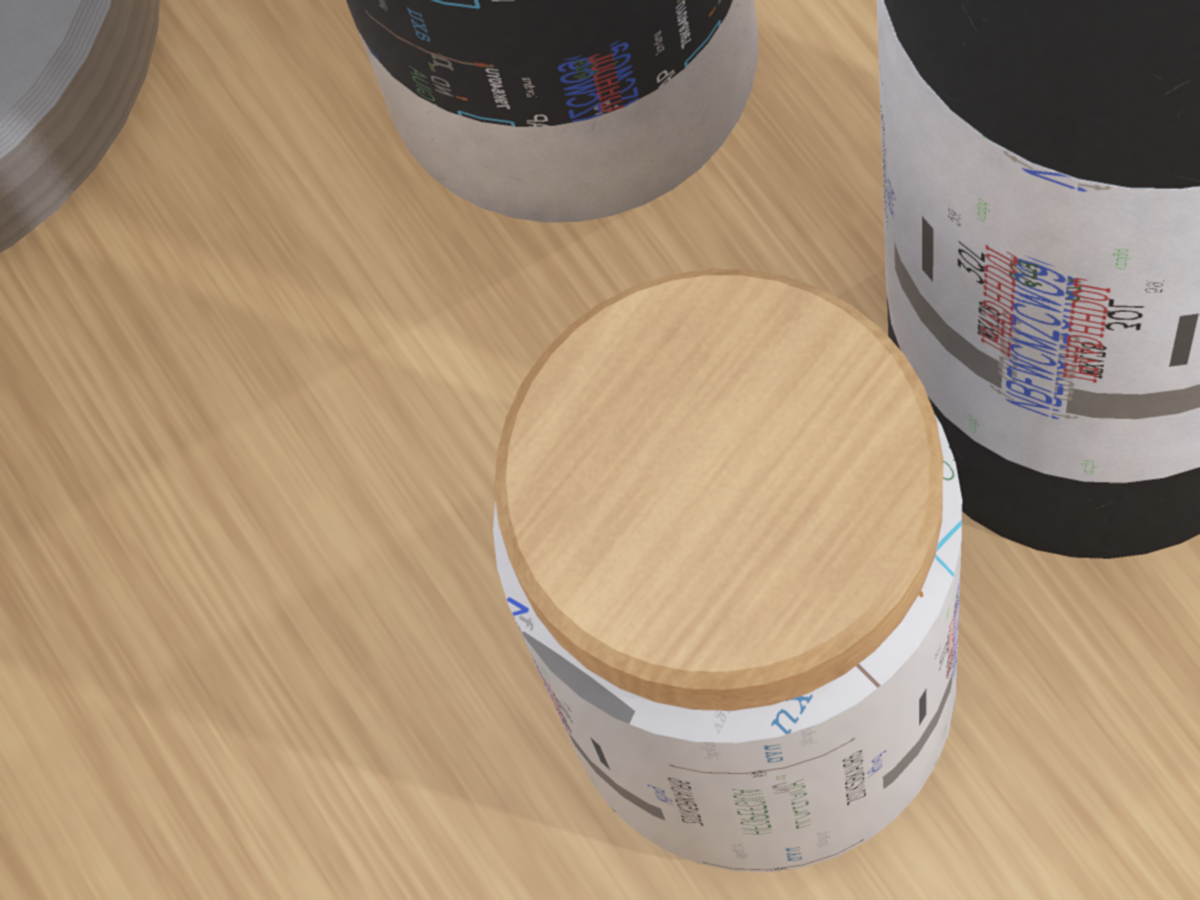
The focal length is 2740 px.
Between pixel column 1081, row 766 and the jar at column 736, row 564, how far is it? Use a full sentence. In the real scene, the jar at column 736, row 564 and pixel column 1081, row 766 are separated by 125 millimeters, point to point.
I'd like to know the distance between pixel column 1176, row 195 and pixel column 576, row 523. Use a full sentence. In the real scene, pixel column 1176, row 195 and pixel column 576, row 523 are separated by 96 millimeters, point to point.
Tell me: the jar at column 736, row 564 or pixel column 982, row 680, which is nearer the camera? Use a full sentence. In the comparison between the jar at column 736, row 564 and pixel column 982, row 680, the closer to the camera is the jar at column 736, row 564.
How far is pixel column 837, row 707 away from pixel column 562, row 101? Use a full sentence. In the real scene, pixel column 837, row 707 and pixel column 562, row 101 are separated by 142 millimeters, point to point.
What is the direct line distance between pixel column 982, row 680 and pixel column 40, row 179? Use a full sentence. Pixel column 982, row 680 and pixel column 40, row 179 are 205 millimeters apart.
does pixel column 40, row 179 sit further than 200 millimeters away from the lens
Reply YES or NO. YES.
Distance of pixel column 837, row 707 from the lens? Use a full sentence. The picture puts pixel column 837, row 707 at a depth of 397 millimeters.
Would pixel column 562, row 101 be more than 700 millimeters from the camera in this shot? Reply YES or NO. NO.
